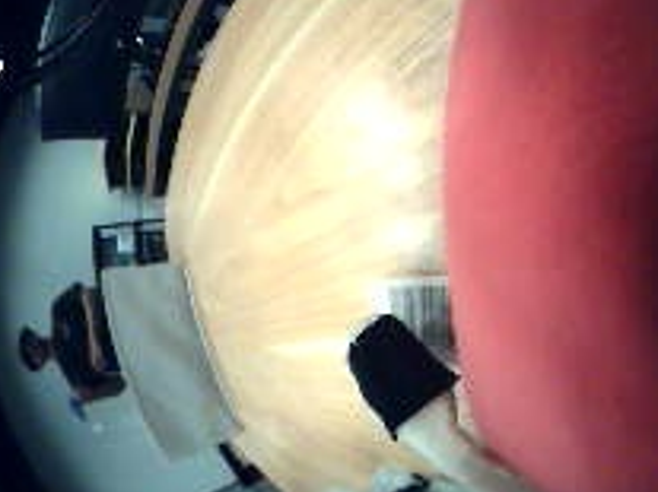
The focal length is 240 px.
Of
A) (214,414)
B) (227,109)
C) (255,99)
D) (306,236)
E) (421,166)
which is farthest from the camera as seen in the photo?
(214,414)

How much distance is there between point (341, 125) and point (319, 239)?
0.159 feet

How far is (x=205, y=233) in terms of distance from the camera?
10.83 inches

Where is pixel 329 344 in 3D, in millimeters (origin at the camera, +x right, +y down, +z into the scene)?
(-1, 48, 112)

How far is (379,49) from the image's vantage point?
0.069m

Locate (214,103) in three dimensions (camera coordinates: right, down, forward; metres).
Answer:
(-0.134, -0.151, 0.231)

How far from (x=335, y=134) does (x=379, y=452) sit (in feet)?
0.508

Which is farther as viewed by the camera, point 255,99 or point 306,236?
point 255,99

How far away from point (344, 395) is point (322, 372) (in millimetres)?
17

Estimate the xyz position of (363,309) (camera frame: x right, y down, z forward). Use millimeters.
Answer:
(13, 25, 90)

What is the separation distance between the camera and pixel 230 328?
0.248 meters

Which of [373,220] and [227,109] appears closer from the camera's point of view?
[373,220]

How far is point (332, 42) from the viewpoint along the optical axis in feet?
0.288

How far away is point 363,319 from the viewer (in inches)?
3.57

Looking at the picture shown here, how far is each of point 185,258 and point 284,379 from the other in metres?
0.363

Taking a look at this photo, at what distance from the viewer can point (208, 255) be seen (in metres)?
0.274

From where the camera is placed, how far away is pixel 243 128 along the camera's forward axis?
0.539 feet

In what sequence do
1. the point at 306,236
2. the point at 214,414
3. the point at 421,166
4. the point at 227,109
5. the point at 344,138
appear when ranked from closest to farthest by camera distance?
the point at 421,166 < the point at 344,138 < the point at 306,236 < the point at 227,109 < the point at 214,414

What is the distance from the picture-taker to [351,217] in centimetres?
8.9

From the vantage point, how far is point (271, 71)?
0.427 ft

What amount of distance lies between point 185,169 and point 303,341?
370 mm

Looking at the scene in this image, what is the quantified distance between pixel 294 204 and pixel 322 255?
0.031 metres

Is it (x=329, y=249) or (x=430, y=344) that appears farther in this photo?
(x=329, y=249)
